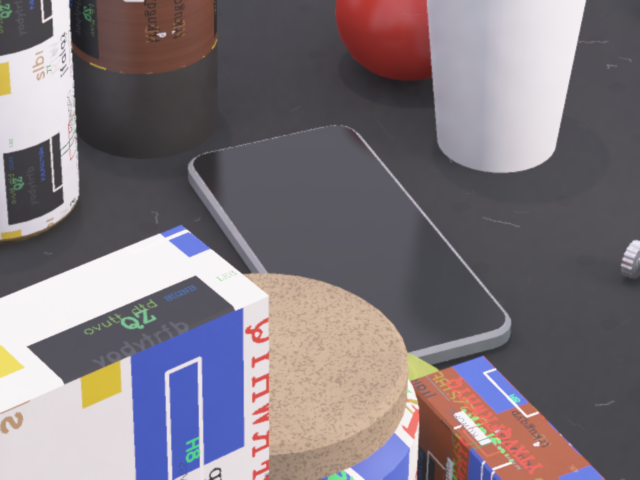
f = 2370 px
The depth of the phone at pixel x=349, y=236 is 906 mm.
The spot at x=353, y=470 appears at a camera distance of 652 mm.
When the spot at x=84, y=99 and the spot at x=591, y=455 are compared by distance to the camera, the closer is the spot at x=591, y=455.
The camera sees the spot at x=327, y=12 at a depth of 1064 mm.
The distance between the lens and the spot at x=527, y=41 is 916 mm.
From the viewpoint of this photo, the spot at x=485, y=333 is 857 mm away.
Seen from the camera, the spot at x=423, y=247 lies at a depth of 900 mm.
